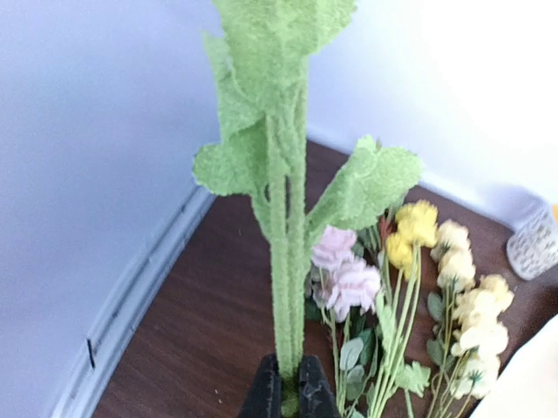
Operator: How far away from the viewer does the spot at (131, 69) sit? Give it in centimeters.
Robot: 20.4 cm
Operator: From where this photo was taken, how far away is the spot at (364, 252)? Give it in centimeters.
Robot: 35.1 cm
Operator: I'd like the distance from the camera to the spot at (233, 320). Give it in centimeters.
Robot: 29.4 cm
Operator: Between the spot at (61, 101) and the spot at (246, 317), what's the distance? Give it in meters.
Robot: 0.263 m
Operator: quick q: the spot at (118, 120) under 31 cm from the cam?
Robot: Yes
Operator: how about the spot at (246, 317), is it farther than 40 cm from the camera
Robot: No
